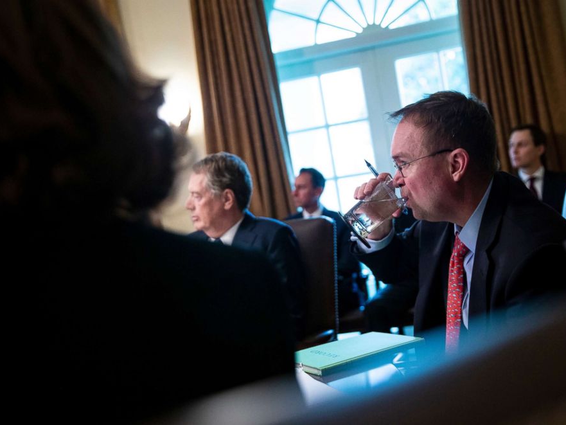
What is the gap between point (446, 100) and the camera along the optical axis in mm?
1653

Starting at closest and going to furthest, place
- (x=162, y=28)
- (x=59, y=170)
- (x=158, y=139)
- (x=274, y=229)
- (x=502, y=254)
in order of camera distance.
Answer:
(x=59, y=170) < (x=158, y=139) < (x=502, y=254) < (x=274, y=229) < (x=162, y=28)

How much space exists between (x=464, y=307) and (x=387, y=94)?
3.82 meters

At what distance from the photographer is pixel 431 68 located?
506cm

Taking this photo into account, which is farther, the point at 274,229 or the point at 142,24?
the point at 142,24

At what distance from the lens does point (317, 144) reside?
527 cm

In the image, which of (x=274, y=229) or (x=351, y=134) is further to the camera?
(x=351, y=134)

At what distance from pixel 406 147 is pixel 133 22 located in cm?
419

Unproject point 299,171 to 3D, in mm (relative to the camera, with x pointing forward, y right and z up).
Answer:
(5191, 150, 384)

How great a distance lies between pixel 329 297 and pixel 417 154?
947 mm

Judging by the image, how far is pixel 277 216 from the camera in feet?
16.1

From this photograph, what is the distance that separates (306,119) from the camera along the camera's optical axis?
207 inches

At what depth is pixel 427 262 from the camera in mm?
1717

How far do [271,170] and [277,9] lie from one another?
4.95 ft

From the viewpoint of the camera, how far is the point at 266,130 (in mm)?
4880

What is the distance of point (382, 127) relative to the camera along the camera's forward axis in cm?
514

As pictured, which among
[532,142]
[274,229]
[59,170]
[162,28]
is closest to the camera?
[59,170]

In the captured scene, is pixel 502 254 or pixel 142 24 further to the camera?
pixel 142 24

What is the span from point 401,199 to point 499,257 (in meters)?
0.45

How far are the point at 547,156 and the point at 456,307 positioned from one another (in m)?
3.50

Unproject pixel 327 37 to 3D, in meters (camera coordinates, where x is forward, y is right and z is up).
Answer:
(5.11, 0.41, 1.61)

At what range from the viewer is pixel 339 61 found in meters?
5.15

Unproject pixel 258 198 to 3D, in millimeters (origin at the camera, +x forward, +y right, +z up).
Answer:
(4911, -215, 125)
